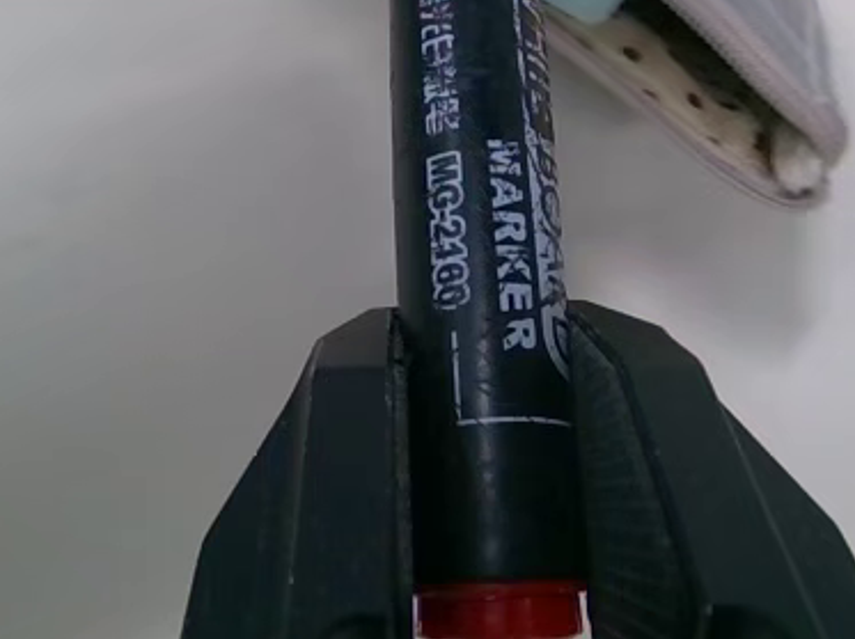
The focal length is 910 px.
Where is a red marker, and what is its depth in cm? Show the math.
Pixel: (473, 182)
Edges: (396, 193), (559, 184)
Size in pixels = √((559 - 396)² + (193 - 184)²) = 163 px
True size ≈ 1.7 cm
Distance = focal length × true size / size in pixels = 910 × 1.7 / 163 = 9.5 cm
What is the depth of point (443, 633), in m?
0.08
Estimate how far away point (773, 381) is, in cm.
19.0
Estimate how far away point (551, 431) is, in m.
0.08
